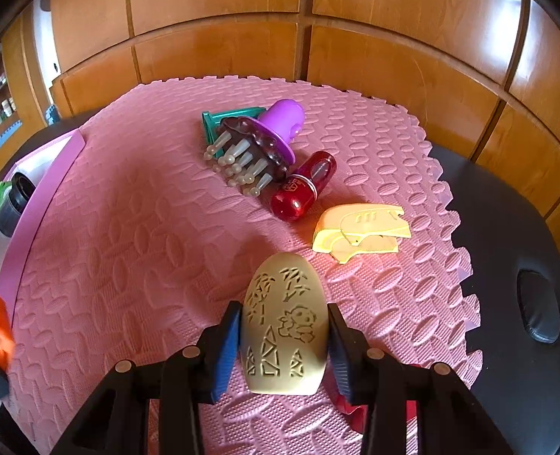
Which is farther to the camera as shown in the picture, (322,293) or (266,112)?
(266,112)

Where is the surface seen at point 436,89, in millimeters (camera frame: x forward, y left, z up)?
(295, -277, 256)

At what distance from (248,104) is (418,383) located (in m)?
0.336

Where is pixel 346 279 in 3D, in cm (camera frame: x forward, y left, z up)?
(14.2, -4.2, -3.2)

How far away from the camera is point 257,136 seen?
0.137 meters

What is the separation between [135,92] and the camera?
36.4 centimetres

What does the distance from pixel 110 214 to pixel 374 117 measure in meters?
0.345

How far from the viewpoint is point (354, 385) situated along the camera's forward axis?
0.059 meters

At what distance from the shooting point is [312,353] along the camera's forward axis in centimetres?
8.8

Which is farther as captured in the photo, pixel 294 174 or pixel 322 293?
pixel 294 174

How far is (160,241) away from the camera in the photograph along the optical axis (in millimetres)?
152

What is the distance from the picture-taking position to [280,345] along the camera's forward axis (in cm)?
9.0

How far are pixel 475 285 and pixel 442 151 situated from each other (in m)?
0.254

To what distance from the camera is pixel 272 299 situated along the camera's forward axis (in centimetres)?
10.1

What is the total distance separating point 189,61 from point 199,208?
1.332 feet

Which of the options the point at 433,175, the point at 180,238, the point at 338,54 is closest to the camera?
the point at 180,238

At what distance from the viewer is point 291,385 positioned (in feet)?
0.277

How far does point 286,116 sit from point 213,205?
0.087 metres

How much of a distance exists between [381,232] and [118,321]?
0.176 meters

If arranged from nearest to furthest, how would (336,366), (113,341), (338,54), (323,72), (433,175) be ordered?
(336,366) < (113,341) < (433,175) < (338,54) < (323,72)

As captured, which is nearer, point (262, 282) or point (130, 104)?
point (262, 282)

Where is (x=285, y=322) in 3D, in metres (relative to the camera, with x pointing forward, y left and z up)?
(0.094, -0.002, -0.041)

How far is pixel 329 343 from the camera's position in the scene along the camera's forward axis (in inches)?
3.72
